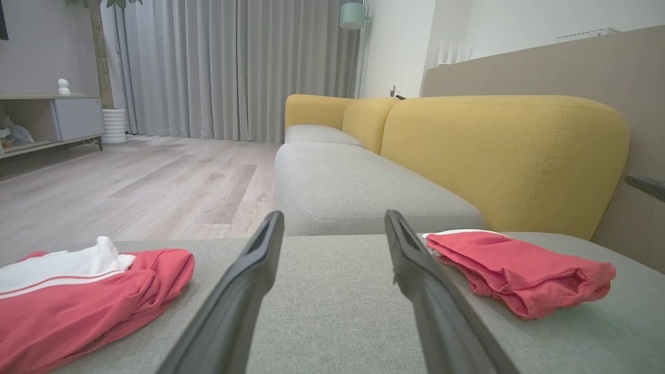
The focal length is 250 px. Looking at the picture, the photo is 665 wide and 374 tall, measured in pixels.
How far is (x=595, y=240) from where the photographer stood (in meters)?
0.740

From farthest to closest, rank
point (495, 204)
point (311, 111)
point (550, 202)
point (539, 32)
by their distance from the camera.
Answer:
1. point (311, 111)
2. point (539, 32)
3. point (495, 204)
4. point (550, 202)

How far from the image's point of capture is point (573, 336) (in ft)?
0.827

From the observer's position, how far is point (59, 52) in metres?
2.074

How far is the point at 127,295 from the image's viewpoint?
0.209 metres

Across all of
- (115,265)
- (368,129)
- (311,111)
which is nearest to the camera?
(115,265)

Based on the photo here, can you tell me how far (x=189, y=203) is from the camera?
54.91 inches

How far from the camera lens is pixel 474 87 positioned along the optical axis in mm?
1300

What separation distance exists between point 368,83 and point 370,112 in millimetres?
1278

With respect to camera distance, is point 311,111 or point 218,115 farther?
point 218,115

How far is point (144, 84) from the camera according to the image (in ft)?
9.913

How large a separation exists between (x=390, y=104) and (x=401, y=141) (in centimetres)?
40.3

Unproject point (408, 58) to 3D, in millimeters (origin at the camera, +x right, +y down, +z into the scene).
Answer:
(590, -1099, 1972)

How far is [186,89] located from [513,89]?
3445 millimetres

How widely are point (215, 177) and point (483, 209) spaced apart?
171.2 centimetres

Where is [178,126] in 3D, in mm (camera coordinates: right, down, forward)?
(-1996, -937, 3260)

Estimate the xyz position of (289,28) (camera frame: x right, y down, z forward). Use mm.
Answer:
(-544, -2119, 3127)

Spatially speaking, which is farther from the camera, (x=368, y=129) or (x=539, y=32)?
(x=368, y=129)

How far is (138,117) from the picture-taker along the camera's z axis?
3.114m

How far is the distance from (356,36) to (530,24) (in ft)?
8.222

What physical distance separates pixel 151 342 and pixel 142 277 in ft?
0.197

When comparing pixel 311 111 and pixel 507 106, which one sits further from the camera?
pixel 311 111

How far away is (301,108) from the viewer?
272.7 centimetres
